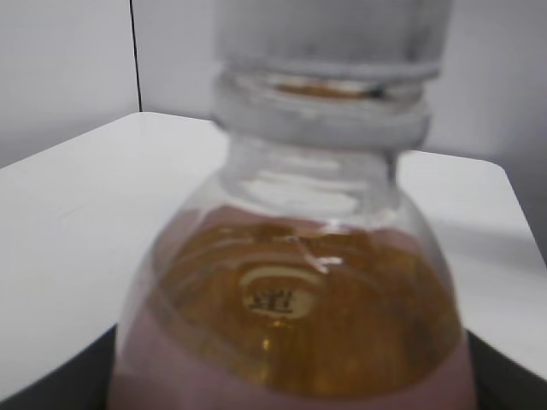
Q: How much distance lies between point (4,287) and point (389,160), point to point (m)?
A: 0.457 metres
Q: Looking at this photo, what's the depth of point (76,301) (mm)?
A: 300 millimetres
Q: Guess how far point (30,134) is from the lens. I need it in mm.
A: 571 millimetres
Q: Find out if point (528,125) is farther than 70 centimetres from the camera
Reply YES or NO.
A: NO
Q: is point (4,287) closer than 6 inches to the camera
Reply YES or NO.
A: NO
